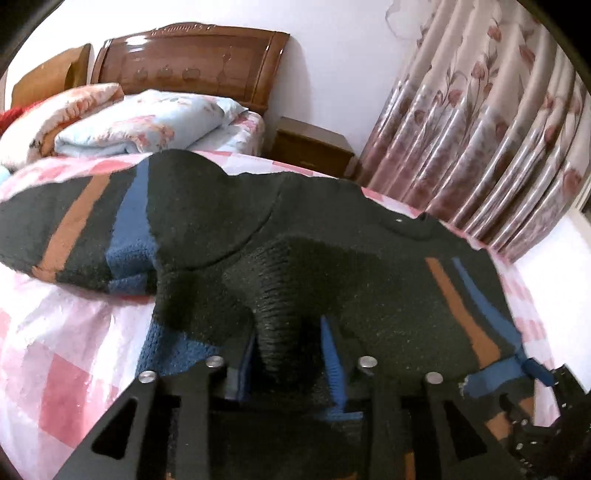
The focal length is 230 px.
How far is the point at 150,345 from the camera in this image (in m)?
0.09

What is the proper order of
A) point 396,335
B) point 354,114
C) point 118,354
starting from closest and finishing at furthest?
point 118,354
point 396,335
point 354,114

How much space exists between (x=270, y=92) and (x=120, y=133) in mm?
1127

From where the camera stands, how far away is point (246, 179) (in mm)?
224

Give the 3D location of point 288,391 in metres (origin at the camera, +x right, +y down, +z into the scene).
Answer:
(-0.002, 0.070, 0.104)

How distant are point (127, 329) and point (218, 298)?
6.3 centimetres

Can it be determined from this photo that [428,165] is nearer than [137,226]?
No

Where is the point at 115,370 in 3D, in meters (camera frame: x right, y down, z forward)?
(-0.100, 0.064, 0.088)

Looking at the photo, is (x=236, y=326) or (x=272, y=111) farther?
(x=272, y=111)

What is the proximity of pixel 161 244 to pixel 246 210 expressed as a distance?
78 mm

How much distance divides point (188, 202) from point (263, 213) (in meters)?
0.06

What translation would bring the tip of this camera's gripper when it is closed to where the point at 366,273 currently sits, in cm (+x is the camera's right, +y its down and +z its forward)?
(6.1, -2.1, 4.8)

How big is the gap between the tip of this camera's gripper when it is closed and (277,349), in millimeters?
30

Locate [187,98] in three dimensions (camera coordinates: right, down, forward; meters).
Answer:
(-0.428, -0.655, 0.690)

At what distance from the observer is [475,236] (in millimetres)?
487

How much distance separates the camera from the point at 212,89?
1100mm

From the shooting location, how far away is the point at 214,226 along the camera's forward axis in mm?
161

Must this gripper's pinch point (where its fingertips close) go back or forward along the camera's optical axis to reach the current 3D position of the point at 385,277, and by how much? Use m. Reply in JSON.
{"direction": "forward", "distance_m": 0.056}

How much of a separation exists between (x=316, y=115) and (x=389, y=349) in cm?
160.1

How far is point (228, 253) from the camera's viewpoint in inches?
5.94

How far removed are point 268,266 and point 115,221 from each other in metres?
0.13

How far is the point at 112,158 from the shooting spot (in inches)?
8.27

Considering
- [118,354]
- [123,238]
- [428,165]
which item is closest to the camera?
[118,354]

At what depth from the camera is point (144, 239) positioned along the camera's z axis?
0.414 ft

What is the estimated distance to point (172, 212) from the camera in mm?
153

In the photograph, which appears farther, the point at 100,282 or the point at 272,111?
the point at 272,111

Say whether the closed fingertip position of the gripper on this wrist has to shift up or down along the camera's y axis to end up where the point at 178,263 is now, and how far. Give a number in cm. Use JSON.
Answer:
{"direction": "up", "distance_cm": 3.1}
